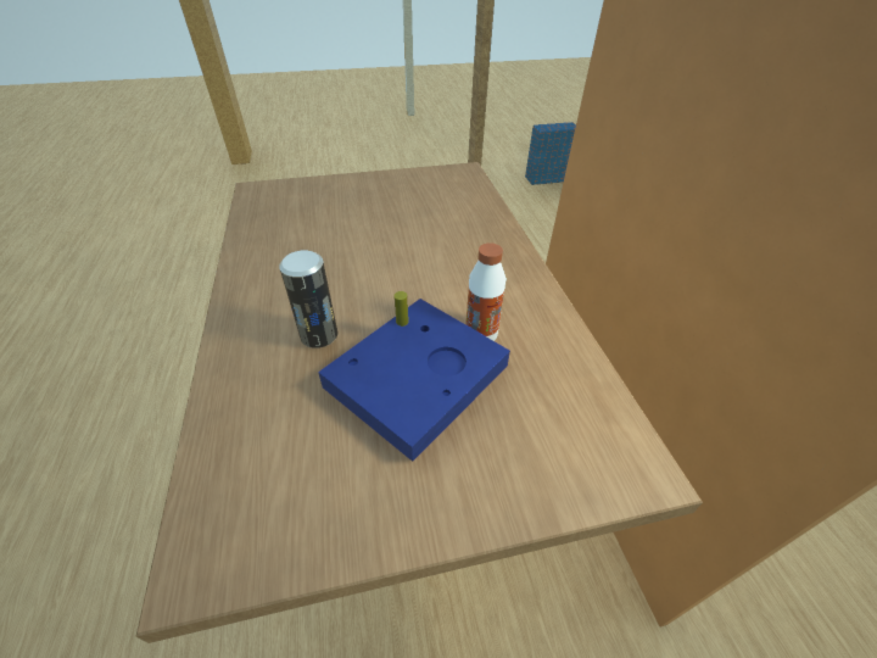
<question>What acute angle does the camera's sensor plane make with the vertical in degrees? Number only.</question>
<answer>44</answer>
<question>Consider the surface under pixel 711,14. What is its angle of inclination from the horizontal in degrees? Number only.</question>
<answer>90</answer>
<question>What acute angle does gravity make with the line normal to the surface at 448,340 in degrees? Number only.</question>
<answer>1</answer>
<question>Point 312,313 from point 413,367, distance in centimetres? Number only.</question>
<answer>15.0</answer>
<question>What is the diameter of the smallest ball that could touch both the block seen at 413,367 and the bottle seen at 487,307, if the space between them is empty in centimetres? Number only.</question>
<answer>0.6</answer>
